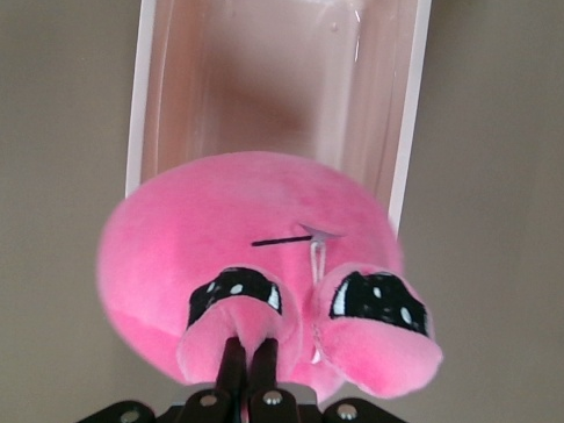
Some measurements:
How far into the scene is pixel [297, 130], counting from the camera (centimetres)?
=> 51.2
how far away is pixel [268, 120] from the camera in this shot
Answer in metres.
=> 0.508
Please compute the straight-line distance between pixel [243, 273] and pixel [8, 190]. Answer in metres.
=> 0.446
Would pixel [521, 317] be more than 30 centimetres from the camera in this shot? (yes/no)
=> yes
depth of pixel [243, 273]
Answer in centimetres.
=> 17.5
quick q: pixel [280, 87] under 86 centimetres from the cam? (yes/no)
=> yes
